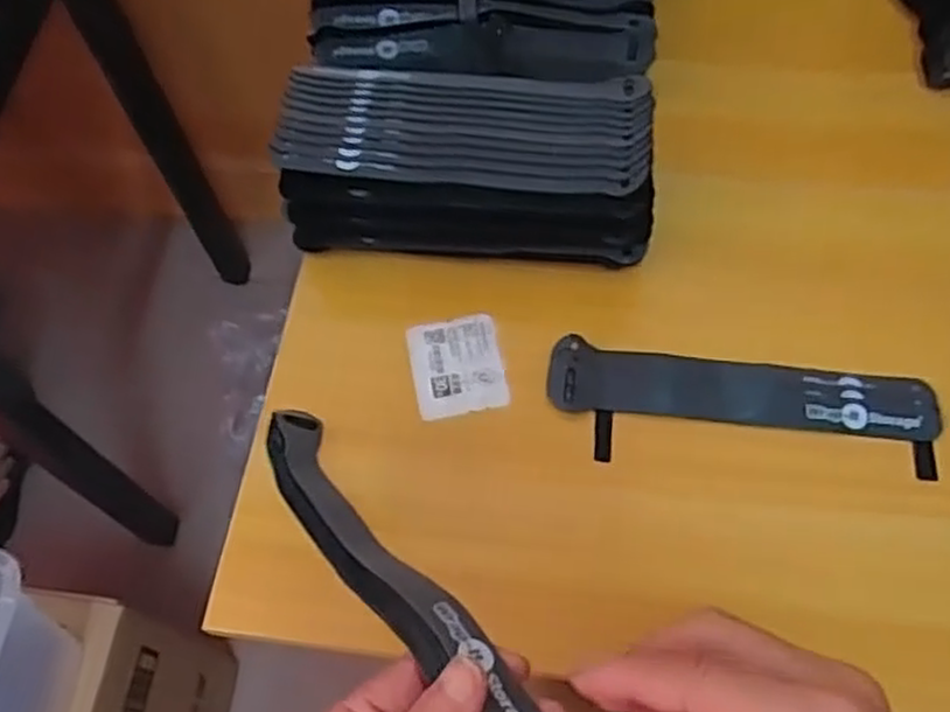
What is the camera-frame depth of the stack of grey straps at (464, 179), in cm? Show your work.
Opposite edges: (272, 160), (651, 172)
Real size across the line of sight ≈ 21.6 cm
Size in pixels = √((651 − 272)² + (172 − 160)²) = 379 px
Focal length ≈ 840 px
Depth = focal length × real size ÷ size in pixels = 840 × 21.6 ÷ 379 = 47.9 cm
